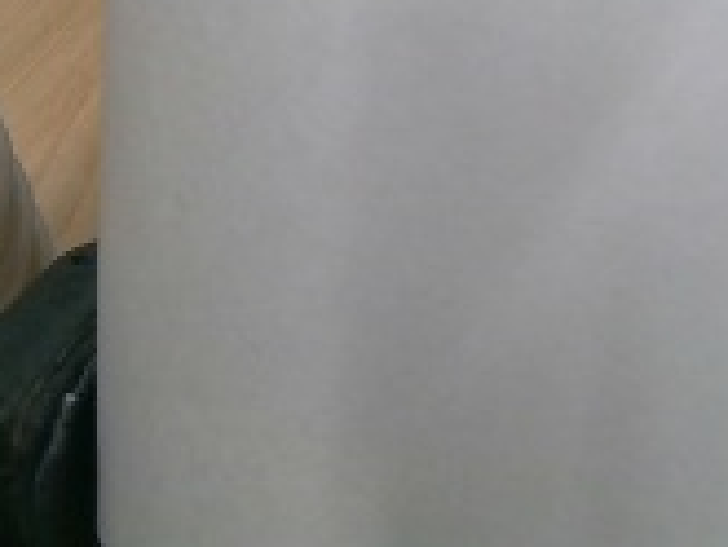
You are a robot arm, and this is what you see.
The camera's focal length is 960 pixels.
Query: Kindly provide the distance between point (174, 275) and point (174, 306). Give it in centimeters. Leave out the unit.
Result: 0.2
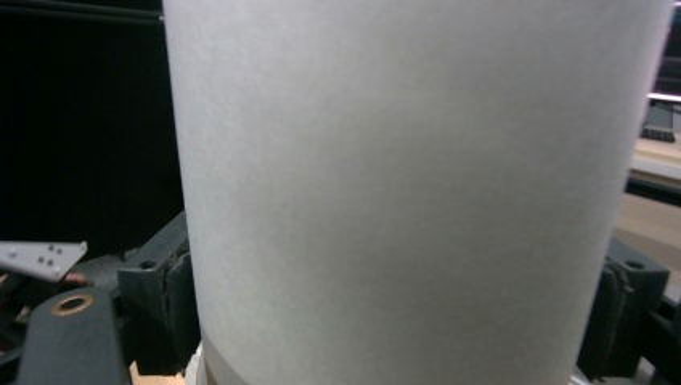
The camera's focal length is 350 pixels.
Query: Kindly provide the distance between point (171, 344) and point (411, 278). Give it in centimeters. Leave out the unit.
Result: 5.0
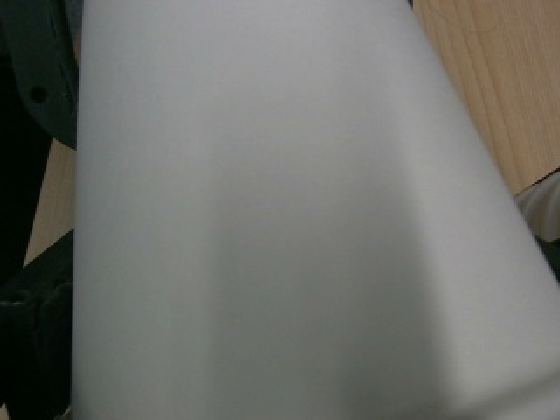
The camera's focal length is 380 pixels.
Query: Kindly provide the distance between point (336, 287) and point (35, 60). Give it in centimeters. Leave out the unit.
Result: 6.2
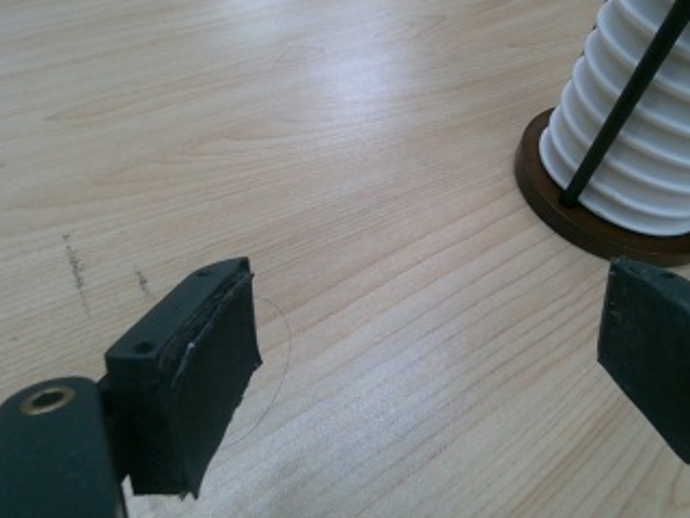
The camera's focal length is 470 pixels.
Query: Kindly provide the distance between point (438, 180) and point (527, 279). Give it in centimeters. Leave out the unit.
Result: 6.6
